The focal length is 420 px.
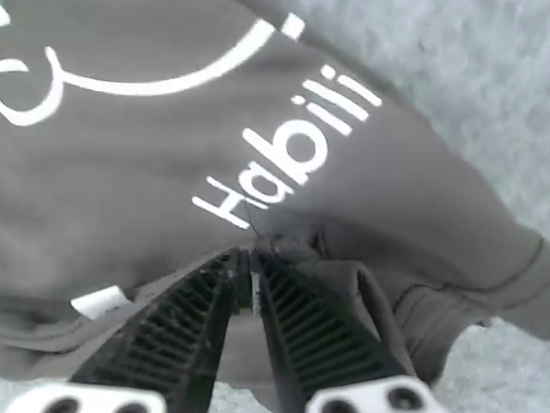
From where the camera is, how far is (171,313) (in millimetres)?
101

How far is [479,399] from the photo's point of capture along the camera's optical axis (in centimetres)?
19.5

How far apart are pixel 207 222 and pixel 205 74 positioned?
0.167 ft

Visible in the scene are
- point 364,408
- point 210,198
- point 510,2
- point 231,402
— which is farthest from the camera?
point 231,402

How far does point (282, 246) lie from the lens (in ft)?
0.478

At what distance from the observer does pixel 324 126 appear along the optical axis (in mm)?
128

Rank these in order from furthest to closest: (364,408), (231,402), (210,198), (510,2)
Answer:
(231,402) > (210,198) > (510,2) > (364,408)

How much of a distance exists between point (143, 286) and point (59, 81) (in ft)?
0.256

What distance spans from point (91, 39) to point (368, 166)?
9.0 centimetres

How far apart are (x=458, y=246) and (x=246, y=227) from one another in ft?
0.232

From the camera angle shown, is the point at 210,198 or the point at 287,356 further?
the point at 210,198

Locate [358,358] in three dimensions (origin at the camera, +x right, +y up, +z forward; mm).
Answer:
(17, -31, 87)

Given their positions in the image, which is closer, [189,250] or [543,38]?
[543,38]

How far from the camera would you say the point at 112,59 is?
0.124 metres

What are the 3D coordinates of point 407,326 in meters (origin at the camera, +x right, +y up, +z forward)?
(0.048, -0.044, 0.154)

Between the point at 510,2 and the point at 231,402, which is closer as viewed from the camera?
the point at 510,2

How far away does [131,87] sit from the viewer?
0.127 meters

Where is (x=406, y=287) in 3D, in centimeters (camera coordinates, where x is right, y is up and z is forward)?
(4.7, -2.9, 15.2)

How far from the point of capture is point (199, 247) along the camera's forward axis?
0.154 metres

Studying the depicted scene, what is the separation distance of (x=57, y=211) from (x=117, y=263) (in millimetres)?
28

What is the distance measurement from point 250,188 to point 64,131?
0.203ft

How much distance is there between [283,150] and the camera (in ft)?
0.436

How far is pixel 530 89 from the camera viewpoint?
12.8 cm
